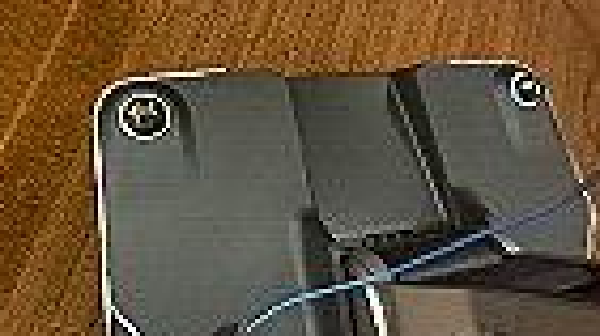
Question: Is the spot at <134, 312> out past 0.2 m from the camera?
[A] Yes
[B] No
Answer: A

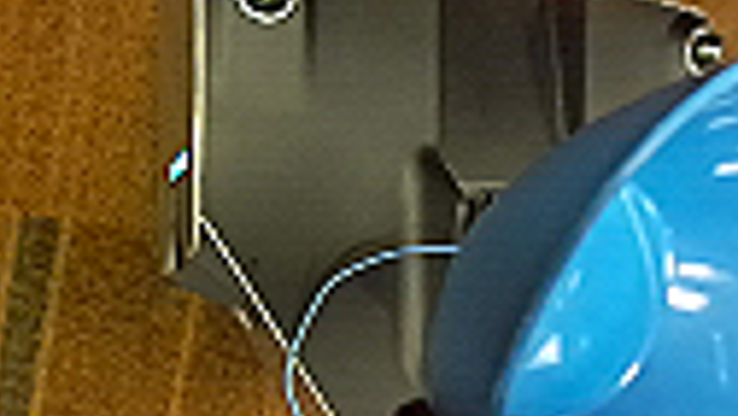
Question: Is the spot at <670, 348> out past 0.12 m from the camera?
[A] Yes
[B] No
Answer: A

